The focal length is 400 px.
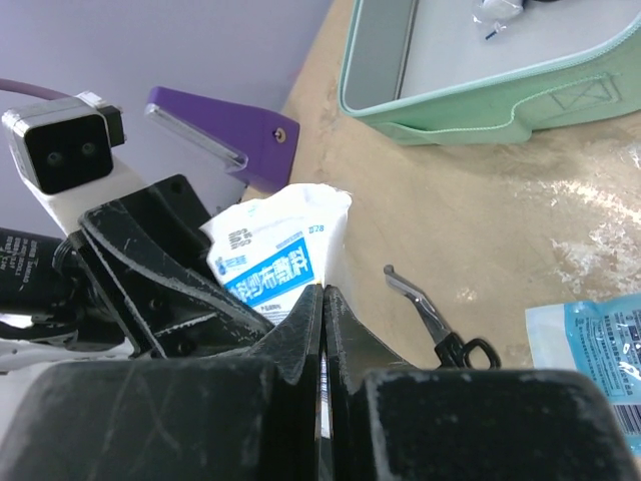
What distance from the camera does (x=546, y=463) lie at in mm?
29

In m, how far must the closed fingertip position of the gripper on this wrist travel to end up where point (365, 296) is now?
0.275

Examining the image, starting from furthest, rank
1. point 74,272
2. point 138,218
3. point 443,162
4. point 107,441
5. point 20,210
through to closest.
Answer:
point 20,210, point 443,162, point 74,272, point 138,218, point 107,441

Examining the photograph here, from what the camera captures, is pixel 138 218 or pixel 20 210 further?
pixel 20 210

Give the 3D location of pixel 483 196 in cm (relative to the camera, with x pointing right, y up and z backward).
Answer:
(13.2, 4.3, -33.5)

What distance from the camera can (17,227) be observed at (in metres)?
0.591

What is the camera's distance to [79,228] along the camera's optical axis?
216 millimetres

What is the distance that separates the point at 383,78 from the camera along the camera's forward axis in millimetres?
406

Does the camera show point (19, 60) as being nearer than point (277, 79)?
Yes

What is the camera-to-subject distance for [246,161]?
54.2 cm

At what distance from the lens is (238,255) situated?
0.183 metres

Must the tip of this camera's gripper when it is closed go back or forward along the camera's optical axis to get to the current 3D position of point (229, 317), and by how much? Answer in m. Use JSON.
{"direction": "forward", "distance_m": 0.046}

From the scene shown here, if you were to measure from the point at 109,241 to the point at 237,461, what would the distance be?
0.204 metres

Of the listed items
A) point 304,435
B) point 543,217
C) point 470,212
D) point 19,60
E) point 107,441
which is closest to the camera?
point 107,441

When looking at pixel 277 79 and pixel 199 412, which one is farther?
pixel 277 79

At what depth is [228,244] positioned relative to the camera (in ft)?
0.613

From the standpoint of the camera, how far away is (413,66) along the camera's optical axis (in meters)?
0.417

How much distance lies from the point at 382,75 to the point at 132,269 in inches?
12.48

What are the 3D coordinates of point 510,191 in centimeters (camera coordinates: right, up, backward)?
(14.7, 4.4, -31.7)

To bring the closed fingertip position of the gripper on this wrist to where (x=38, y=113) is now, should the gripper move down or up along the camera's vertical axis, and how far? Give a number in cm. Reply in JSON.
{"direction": "up", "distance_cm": 8.6}

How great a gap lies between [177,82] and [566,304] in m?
0.595

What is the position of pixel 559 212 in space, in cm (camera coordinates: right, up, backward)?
(16.8, 2.5, -28.5)

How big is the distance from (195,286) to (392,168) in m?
0.284

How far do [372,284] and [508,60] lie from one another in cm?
23.9

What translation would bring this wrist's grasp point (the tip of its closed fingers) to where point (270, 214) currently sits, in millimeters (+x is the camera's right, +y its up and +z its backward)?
(-23, 31, -15)

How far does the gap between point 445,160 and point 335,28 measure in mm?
321

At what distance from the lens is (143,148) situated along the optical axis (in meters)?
0.631
